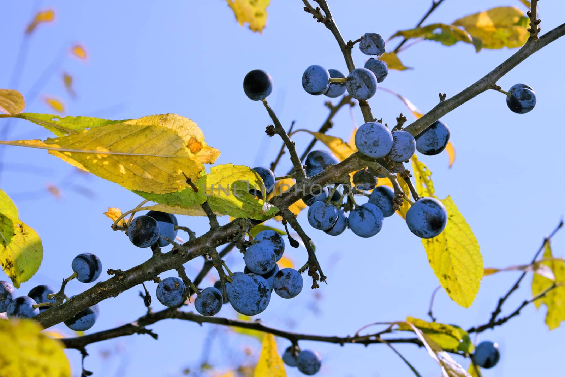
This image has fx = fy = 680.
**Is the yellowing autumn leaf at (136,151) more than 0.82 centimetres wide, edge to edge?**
yes

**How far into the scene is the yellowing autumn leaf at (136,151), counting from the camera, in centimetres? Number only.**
19.5

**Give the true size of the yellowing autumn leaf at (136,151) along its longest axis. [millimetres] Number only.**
62

